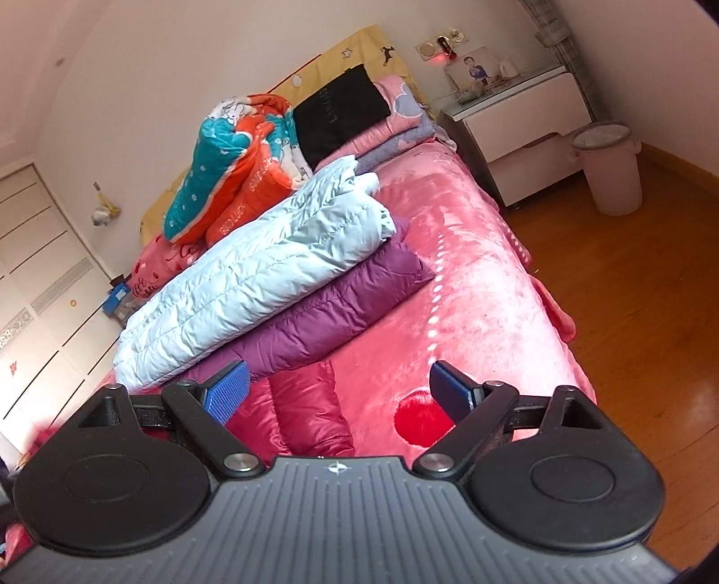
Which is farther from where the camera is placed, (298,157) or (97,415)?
(298,157)

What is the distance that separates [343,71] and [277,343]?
1372 mm

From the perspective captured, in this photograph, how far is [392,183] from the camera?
2.735ft

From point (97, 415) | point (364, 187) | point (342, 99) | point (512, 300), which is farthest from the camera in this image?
point (342, 99)

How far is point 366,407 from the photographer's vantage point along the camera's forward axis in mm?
262

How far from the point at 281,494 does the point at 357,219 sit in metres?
0.331

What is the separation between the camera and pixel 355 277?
1.154 feet

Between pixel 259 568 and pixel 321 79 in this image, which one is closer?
pixel 259 568

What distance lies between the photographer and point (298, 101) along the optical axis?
53.56 inches

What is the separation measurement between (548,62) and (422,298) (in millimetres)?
1565

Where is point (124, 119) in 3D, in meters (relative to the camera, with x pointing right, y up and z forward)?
(-1.461, 1.103, 1.565)

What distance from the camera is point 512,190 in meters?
1.210

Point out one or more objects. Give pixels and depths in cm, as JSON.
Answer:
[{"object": "black bag", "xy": [341, 112], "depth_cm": 110.5}, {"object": "wooden floor", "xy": [629, 287], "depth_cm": 67.4}, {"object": "white nightstand", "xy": [521, 130], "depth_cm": 103.7}, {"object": "pink bin", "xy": [611, 165], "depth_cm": 76.8}, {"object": "pink bed", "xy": [476, 269], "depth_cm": 34.8}, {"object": "folded pale blue puffer jacket", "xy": [252, 279], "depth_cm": 37.0}]

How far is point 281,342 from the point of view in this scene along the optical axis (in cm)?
35.6

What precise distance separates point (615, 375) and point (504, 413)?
737mm

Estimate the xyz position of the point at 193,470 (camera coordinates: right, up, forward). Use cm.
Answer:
(-3.0, -3.4, 5.1)

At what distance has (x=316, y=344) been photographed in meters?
0.349

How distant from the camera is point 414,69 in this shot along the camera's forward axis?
1.277 meters
